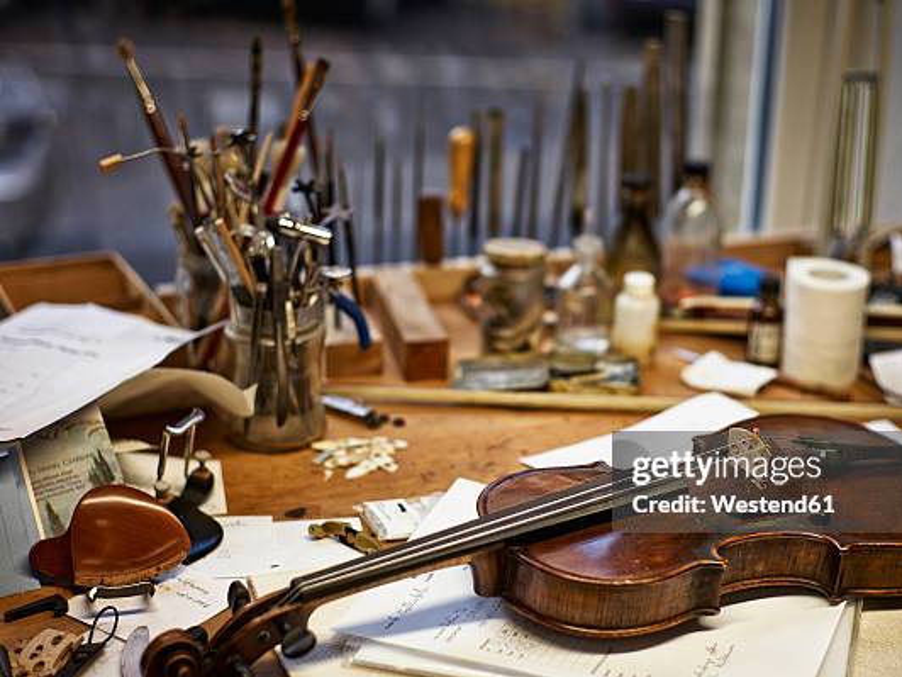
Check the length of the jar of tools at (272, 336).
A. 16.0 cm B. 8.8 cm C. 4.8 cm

A

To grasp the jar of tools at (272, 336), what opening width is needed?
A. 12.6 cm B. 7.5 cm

B

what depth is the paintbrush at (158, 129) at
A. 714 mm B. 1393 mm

B

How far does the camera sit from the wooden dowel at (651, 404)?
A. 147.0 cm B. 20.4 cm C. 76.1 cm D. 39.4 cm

A

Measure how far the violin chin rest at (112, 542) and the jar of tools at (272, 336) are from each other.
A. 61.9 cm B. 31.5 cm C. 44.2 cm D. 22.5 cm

D

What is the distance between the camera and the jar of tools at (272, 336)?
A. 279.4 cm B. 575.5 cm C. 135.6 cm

C

